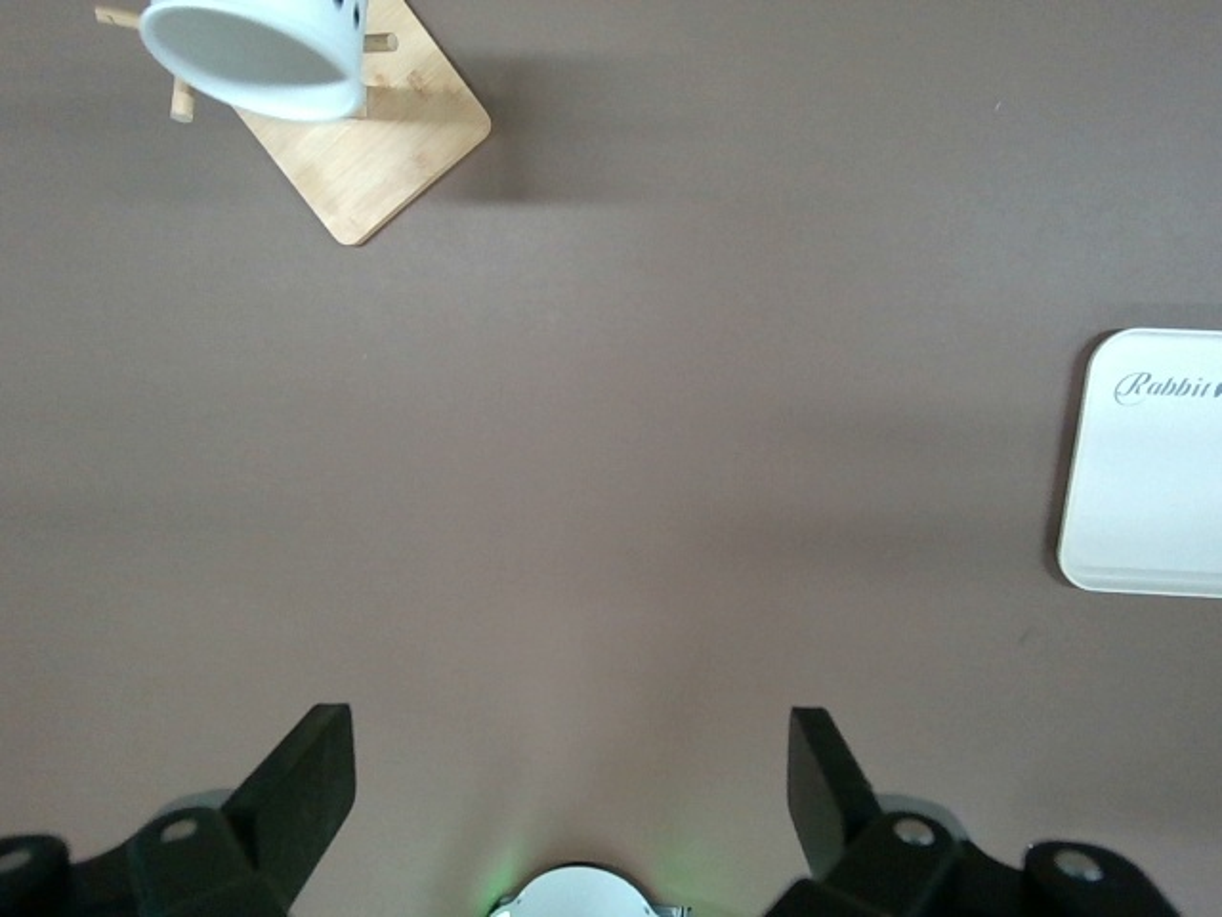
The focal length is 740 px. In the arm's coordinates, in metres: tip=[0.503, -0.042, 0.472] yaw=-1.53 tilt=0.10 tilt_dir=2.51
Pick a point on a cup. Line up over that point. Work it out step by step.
Cup: at (260, 67)
Spot straight below the gripper: (640, 446)
Gap right in the picture: about -0.172 m
Gap up in the picture: about 0.224 m
Picture right, in the arm's axes = (cos(yaw), sin(yaw)) = (cos(-1.53), sin(-1.53)) = (0.041, -0.999)
Picture up, in the arm's axes = (-sin(yaw), cos(yaw)) = (0.999, 0.041)
Move = gap right * picture right + gap up * picture up = -0.172 * (0.041, -0.999) + 0.224 * (0.999, 0.041) = (0.217, 0.181) m
Goal = tip + move = (0.503, -0.042) + (0.217, 0.181) = (0.720, 0.139) m
Distance to move = sqrt(0.217^2 + 0.181^2) = 0.283 m
Lined up to begin with (within 0.02 m)? 0.283 >= 0.02, so no
